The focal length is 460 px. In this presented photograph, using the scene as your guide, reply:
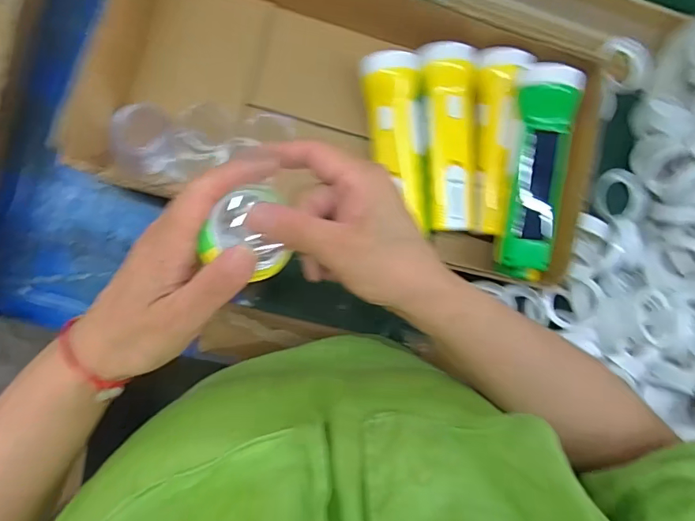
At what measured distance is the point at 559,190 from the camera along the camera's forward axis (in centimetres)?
39.4

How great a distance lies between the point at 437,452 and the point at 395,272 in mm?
95

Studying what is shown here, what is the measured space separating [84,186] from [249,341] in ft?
0.684

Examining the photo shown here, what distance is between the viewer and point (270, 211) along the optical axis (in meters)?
0.250

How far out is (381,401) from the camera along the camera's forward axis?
0.270 m

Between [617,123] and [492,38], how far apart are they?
20.1cm

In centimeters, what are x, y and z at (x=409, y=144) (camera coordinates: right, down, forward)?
(5.7, -10.5, 41.8)

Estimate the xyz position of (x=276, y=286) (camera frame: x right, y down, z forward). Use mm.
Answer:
(-69, 25, 450)

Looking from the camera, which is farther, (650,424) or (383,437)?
(650,424)

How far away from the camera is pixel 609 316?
0.424m

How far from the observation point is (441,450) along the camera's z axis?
0.233 m

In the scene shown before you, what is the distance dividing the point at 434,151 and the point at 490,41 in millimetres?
112

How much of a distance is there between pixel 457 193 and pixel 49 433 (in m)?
0.346

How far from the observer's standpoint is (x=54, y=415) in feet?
0.818

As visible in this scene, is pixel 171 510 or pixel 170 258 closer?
pixel 171 510

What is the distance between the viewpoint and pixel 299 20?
457 millimetres

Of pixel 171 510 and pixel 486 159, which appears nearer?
pixel 171 510

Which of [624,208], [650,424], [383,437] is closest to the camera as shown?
[383,437]

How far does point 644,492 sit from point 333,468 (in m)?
0.160

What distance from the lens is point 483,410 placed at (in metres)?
0.256

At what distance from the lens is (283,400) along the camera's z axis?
0.895 feet

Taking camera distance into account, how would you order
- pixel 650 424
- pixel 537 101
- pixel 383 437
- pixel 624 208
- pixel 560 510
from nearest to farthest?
1. pixel 560 510
2. pixel 383 437
3. pixel 650 424
4. pixel 537 101
5. pixel 624 208

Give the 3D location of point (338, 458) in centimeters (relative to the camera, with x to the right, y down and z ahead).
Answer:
(-0.4, 9.9, 23.0)
